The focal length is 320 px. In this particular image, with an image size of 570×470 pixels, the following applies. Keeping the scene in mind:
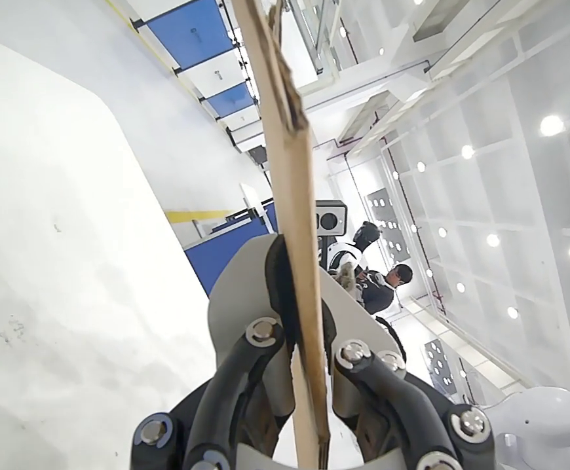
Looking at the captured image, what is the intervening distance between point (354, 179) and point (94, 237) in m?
6.768

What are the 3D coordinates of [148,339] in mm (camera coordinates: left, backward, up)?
(178, -413, -136)

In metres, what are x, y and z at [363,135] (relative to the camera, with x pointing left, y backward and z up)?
(-1.758, -7.051, 2.216)

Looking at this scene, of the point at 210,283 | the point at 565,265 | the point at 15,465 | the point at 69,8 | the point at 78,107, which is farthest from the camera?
the point at 565,265

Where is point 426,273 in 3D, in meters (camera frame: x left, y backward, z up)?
(-3.260, -6.895, -0.869)

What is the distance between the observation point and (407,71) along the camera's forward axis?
4981 mm

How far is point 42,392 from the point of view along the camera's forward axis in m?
0.250

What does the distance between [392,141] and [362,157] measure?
2.410 feet

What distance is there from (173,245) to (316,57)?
724.9 cm

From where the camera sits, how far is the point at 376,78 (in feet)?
17.128

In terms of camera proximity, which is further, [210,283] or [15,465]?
[210,283]

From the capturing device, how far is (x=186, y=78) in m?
4.933

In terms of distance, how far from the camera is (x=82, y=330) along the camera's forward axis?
1.054 feet

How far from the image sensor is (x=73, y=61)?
2.239 meters

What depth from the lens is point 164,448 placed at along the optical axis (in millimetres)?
66

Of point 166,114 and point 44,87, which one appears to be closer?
point 44,87

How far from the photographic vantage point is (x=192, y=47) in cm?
444.7

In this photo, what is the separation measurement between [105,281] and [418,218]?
714.0cm

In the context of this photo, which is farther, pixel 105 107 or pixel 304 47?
pixel 304 47

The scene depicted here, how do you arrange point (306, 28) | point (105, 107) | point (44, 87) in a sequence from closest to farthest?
point (44, 87)
point (105, 107)
point (306, 28)

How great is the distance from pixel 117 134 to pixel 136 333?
1.256ft

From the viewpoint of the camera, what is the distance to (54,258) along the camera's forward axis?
0.333 meters

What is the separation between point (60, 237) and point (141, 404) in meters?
0.202
